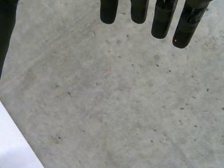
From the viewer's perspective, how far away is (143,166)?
1.492 feet

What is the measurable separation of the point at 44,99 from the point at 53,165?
0.570 ft

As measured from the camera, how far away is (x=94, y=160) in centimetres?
46.6

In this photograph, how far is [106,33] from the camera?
502 mm

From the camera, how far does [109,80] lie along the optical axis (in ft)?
1.596

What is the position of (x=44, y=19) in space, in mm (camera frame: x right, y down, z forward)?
(-190, -180, 522)

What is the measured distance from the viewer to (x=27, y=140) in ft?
1.594

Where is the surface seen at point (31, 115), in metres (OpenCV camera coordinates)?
(-0.217, 0.084, 0.494)

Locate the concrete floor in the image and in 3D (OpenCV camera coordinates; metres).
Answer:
(141, 121), at (0.073, 0.091, 0.468)

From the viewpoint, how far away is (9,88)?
20.01 inches

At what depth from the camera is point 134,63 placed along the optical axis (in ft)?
1.594

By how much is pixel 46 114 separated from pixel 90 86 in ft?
0.459

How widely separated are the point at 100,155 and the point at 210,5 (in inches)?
18.16

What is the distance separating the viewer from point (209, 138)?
0.450m

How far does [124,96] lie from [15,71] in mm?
308
